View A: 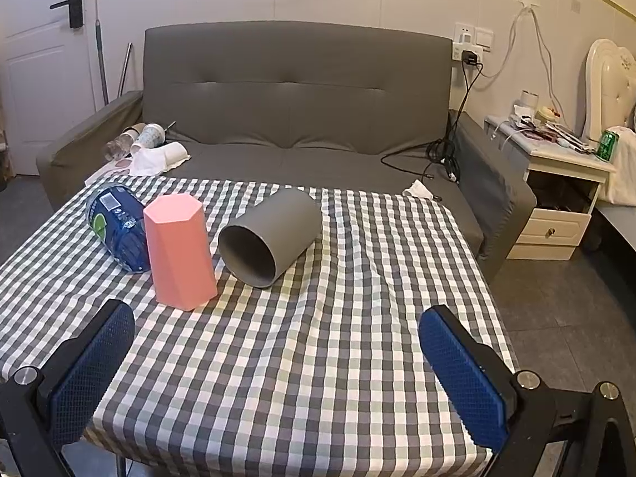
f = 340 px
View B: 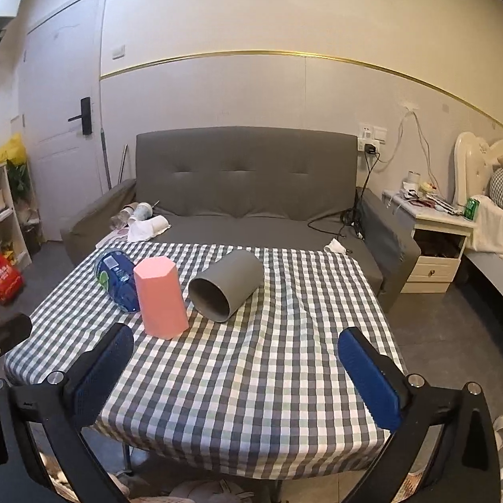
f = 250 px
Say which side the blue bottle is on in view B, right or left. Left.
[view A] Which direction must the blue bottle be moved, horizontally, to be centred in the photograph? Right.
